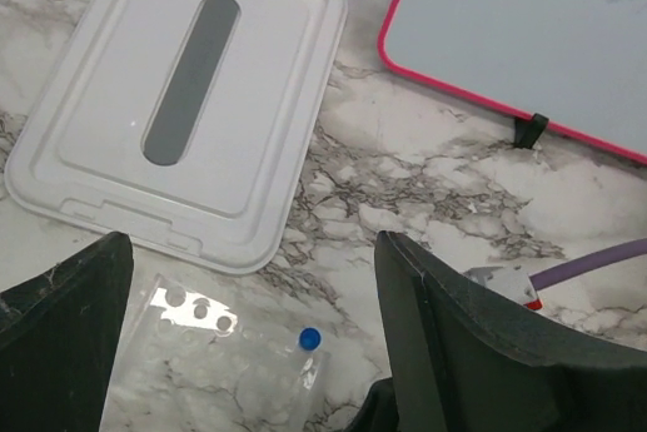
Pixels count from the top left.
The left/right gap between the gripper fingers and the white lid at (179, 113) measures 7.4 cm left.
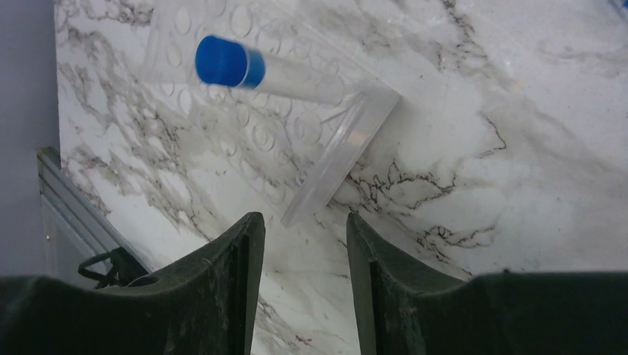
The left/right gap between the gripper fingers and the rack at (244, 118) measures 3.9 cm left.
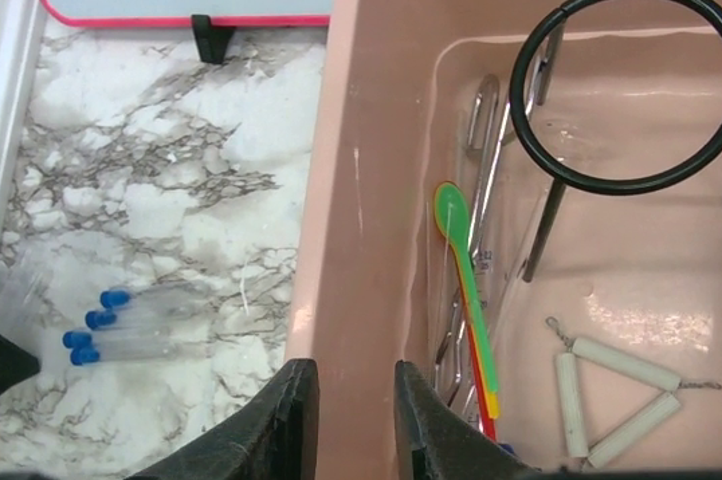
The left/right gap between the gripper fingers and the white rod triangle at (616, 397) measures 13.4 cm right.
